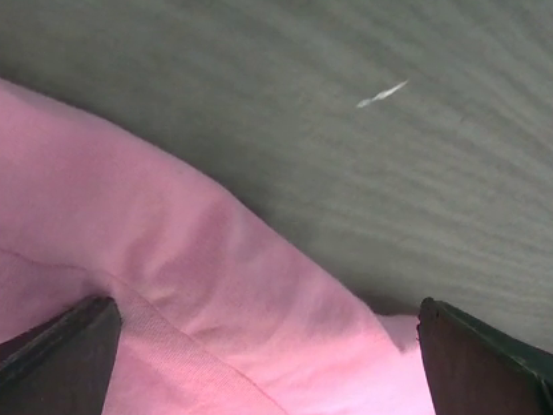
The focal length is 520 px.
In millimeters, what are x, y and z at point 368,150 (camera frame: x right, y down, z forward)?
(34, -21, 195)

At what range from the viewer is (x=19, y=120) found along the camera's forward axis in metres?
0.123

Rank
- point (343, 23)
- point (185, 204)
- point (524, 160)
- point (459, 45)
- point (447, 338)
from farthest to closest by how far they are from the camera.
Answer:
point (524, 160) → point (459, 45) → point (343, 23) → point (185, 204) → point (447, 338)

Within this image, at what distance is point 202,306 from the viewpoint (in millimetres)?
161

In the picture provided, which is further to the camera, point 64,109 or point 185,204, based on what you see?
point 185,204

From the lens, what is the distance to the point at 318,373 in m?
0.191

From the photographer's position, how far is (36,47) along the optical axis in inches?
5.05

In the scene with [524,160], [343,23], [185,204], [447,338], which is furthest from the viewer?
[524,160]

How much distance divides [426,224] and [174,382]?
123 millimetres

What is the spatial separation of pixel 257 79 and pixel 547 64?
0.490ft

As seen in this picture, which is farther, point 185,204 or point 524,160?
point 524,160

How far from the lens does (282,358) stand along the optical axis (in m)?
0.181

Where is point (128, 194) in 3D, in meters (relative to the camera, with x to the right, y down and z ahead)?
(-0.040, -0.003, 0.142)

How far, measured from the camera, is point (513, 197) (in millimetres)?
254

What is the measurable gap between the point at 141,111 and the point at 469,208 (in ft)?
0.516

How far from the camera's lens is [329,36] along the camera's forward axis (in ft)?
0.564

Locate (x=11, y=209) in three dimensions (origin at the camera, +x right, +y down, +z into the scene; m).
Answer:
(-0.065, 0.001, 0.128)

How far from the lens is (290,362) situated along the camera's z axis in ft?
0.603

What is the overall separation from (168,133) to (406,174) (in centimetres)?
10.1

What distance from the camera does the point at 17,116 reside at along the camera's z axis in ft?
0.403

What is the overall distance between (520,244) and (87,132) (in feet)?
0.735

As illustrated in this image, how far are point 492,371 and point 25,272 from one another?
0.114 meters

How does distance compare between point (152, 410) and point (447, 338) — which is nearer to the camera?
point (447, 338)
